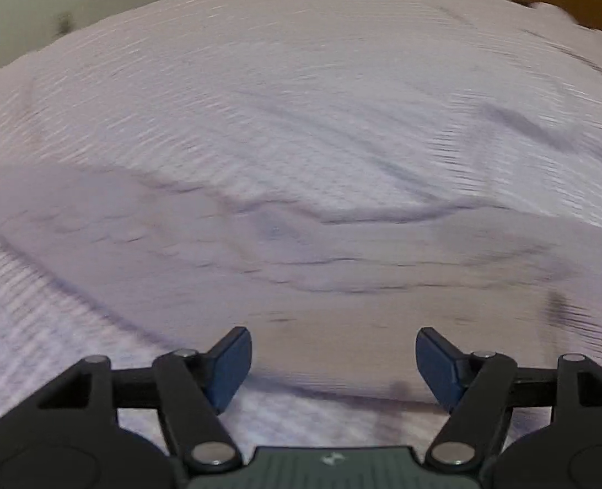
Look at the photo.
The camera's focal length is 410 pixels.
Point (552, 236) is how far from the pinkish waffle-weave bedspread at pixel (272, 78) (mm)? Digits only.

294

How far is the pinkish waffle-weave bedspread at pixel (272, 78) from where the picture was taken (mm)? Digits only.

390

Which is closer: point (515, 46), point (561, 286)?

point (561, 286)

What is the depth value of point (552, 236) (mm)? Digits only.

259

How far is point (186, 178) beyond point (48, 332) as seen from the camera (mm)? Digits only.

96

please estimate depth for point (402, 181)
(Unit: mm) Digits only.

298

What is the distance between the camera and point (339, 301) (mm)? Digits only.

220

